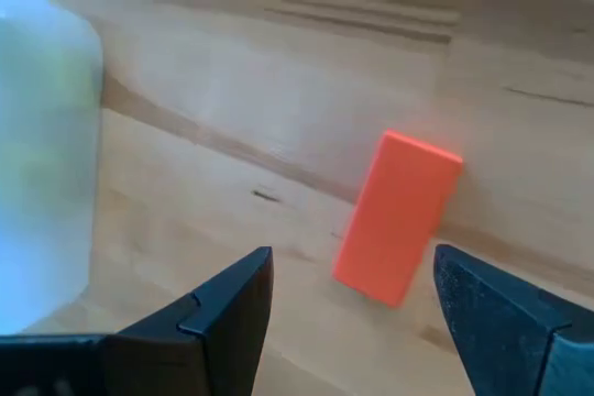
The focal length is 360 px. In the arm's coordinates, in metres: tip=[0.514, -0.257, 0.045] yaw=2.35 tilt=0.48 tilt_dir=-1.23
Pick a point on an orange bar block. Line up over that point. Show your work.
Orange bar block: pixel (416, 171)
Where the gripper would land: (383, 236)
Gap right in the picture ≈ 0.011 m
Gap up in the picture ≈ 0.026 m
Picture right, in the arm's axes = (cos(yaw), sin(yaw)) = (cos(2.35), sin(2.35)) = (-0.703, 0.711)
Picture up, in the arm's axes = (-sin(yaw), cos(yaw)) = (-0.711, -0.703)
Move = gap right × picture right + gap up × picture up = 0.011 × (-0.703, 0.711) + 0.026 × (-0.711, -0.703) = (-0.026, -0.010) m
Target = tip + move = (0.514, -0.257) + (-0.026, -0.010) = (0.488, -0.267) m
Distance to move = √((-0.026)² + (-0.010)²) = 0.028 m
Already lined up (within 0.02 m)? 0.028 ≥ 0.02, so no
